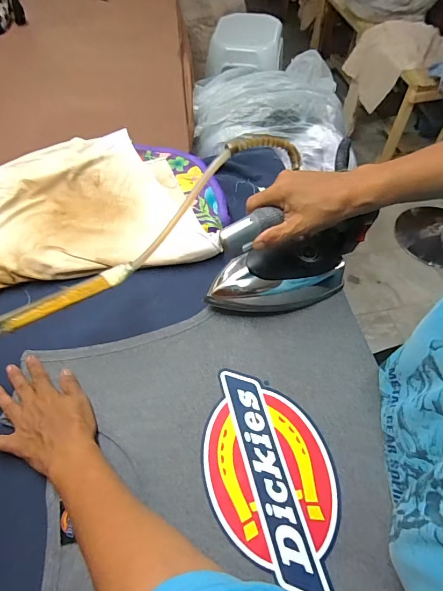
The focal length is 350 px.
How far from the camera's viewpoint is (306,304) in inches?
18.64

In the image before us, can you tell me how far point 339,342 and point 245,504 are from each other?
22.4cm

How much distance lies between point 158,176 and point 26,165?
21.3cm

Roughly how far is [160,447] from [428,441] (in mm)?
258

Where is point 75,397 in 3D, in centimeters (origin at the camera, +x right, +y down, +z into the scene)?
(-16.7, 11.8, 38.5)

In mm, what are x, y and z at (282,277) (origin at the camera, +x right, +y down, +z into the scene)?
(75, -20, 445)

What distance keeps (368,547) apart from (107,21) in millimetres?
1316

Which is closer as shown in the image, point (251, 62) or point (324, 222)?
point (324, 222)

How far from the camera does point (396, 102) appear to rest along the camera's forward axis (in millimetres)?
2047

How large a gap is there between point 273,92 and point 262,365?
0.627 metres

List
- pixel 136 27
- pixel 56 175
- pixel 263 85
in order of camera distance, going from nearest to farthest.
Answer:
pixel 56 175 < pixel 263 85 < pixel 136 27

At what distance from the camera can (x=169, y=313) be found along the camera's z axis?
1.596ft

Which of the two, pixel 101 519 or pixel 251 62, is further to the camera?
pixel 251 62

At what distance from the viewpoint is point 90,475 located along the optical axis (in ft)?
0.959

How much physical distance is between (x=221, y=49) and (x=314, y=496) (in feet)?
5.274

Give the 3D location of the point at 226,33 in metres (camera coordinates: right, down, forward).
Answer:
(0.014, -1.020, 1.460)

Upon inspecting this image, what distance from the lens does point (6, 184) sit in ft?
1.838

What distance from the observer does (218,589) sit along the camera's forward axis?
18.4 centimetres

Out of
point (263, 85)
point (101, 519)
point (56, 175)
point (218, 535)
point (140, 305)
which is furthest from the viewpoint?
point (263, 85)

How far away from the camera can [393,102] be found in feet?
6.705

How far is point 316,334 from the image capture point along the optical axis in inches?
17.97

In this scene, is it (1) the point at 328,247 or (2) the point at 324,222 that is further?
(1) the point at 328,247

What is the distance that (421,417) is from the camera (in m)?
0.293
